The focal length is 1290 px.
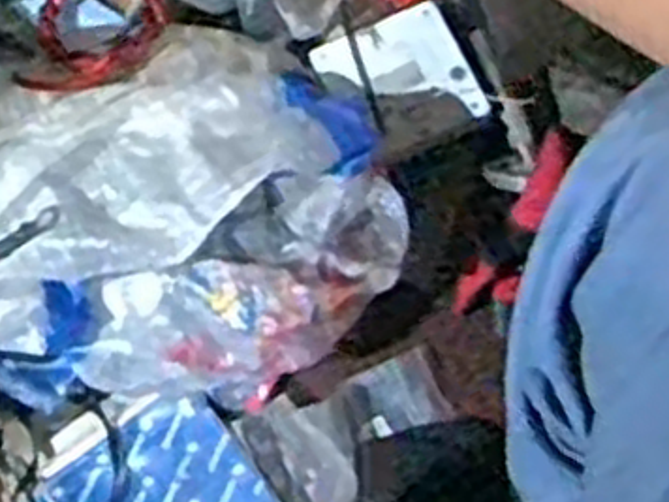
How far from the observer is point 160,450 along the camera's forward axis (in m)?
0.747

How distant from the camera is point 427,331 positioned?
789 mm

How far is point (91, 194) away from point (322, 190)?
126mm

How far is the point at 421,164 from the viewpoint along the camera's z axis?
78.7cm

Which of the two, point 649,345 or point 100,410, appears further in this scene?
point 100,410

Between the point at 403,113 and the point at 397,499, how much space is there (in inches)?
8.97

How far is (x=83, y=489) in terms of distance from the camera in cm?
73.6

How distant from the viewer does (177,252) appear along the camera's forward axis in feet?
2.197

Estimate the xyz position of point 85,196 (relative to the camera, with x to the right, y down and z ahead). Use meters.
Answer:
(-0.136, -0.030, 0.692)

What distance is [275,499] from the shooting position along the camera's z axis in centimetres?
74.8

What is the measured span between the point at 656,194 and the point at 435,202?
389 mm

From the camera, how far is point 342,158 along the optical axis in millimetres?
698

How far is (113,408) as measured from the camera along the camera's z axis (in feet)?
2.457

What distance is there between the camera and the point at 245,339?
70.7 centimetres

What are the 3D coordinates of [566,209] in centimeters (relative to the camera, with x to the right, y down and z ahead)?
(7.6, -1.4, 43.8)

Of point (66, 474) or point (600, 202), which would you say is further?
point (66, 474)

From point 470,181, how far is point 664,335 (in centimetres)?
38.5

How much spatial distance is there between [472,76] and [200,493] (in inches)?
11.66

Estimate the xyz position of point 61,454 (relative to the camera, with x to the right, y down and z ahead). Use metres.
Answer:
(-0.160, 0.118, 0.749)

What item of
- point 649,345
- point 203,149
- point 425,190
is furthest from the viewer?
point 425,190

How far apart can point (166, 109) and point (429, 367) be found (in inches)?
8.95

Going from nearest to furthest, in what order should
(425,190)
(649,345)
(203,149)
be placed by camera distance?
(649,345) → (203,149) → (425,190)
